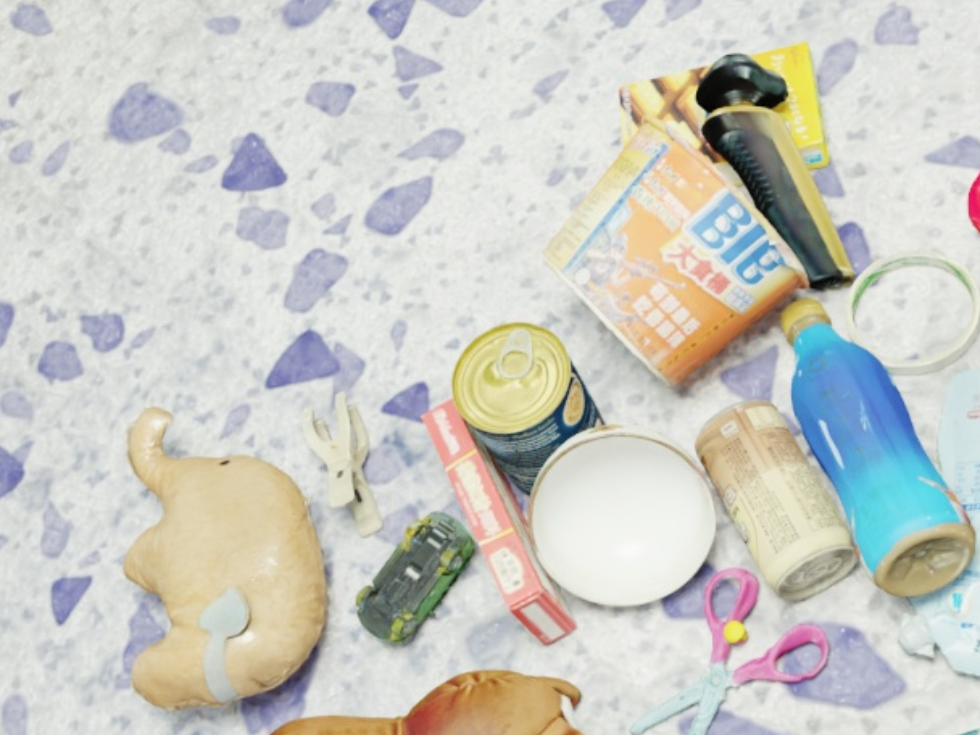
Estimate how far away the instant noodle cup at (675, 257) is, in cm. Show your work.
Endpoints: (622, 148), (775, 310)
Real span ≈ 14.2 cm
Span in pixels = sqrt((775 - 622)^2 + (310 - 148)^2) = 223 px
Focal length ≈ 1480 px
Distance from the camera = focal length * real span / span in pixels = 1480 * 14.2 / 223 = 94.2 cm
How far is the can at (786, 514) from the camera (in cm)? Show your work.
Endpoints: (730, 406), (825, 589)
Real span ≈ 12.5 cm
Span in pixels = sqrt((825 - 730)^2 + (589 - 406)^2) = 206 px
Distance from the camera = focal length * real span / span in pixels = 1480 * 12.5 / 206 = 89.8 cm
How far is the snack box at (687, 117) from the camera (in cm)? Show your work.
Endpoints: (622, 141), (821, 105)
Real span ≈ 14.1 cm
Span in pixels = sqrt((821 - 622)^2 + (141 - 105)^2) = 202 px
Distance from the camera = focal length * real span / span in pixels = 1480 * 14.1 / 202 = 103.3 cm
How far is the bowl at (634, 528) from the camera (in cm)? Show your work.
Endpoints: (528, 517), (717, 517)
Real span ≈ 11.7 cm
Span in pixels = 717 - 528 = 189 px
Distance from the camera = focal length * real span / span in pixels = 1480 * 11.7 / 189 = 91.6 cm
